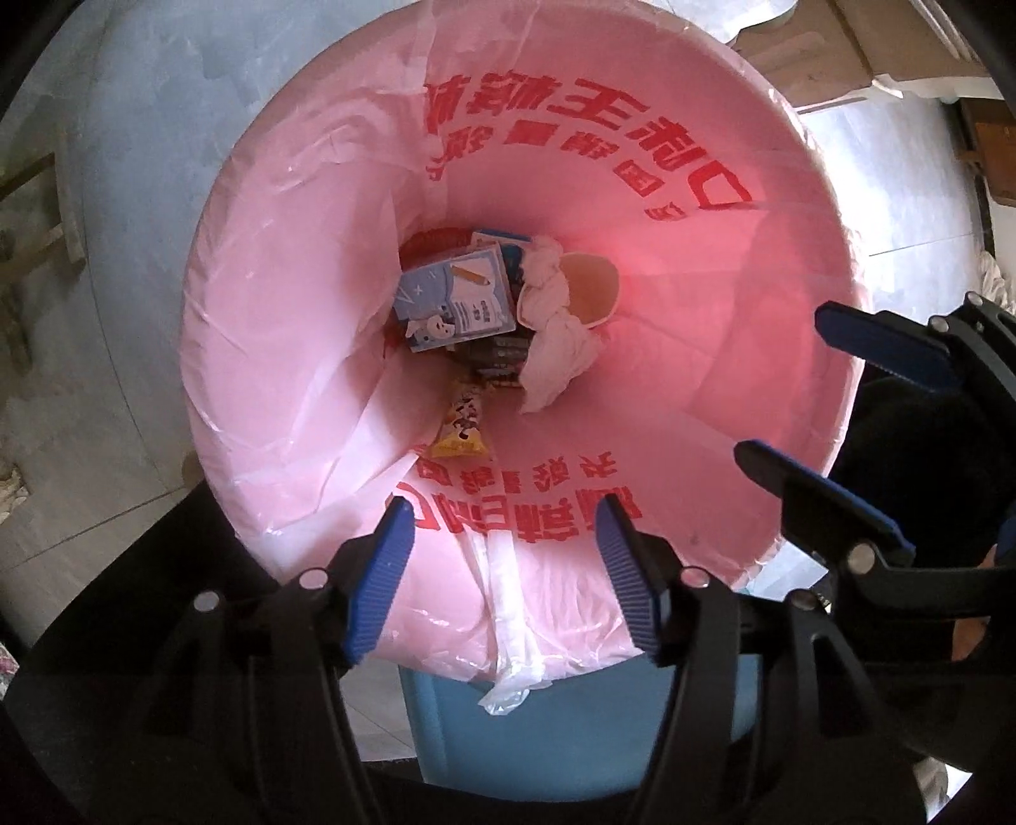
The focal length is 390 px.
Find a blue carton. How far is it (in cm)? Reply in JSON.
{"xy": [454, 297], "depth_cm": 26.8}
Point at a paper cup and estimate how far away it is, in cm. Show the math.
Location: (594, 282)
Edges: (586, 253), (600, 324)
Apparent size = √((600 - 586)² + (324 - 253)²) = 72 px
True size ≈ 5.4 cm
Distance = focal length · true size / apparent size = 390 · 5.4 / 72 = 29.2 cm
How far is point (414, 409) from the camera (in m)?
0.255
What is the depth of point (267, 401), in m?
0.110
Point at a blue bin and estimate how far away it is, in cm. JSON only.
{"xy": [571, 729], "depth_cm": 21.1}
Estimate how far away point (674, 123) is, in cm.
12.2
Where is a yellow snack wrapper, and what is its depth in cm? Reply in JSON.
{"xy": [463, 421], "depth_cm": 27.2}
